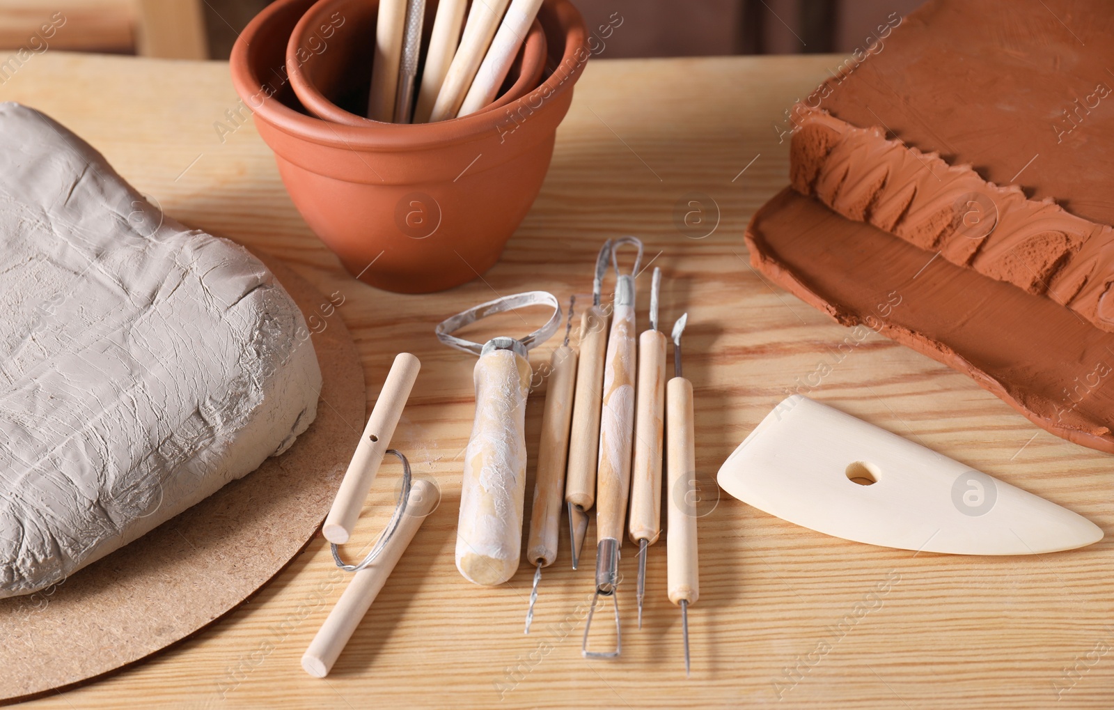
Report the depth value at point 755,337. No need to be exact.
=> Roughly 60 centimeters
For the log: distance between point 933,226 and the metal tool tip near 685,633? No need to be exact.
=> Roughly 24 centimeters
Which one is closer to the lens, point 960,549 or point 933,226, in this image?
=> Point 960,549
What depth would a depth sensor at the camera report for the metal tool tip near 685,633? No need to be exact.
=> Roughly 48 centimeters
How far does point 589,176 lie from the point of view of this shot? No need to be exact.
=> Roughly 70 centimeters
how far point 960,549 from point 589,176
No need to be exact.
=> Roughly 29 centimeters
